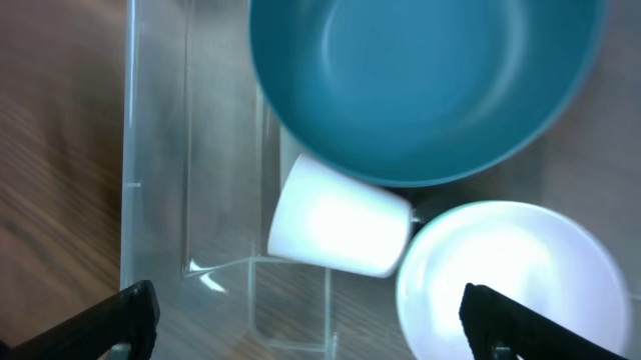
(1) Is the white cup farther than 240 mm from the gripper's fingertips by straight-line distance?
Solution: No.
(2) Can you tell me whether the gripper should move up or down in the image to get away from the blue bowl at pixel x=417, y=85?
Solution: down
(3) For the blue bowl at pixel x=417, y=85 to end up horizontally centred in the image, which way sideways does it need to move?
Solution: left
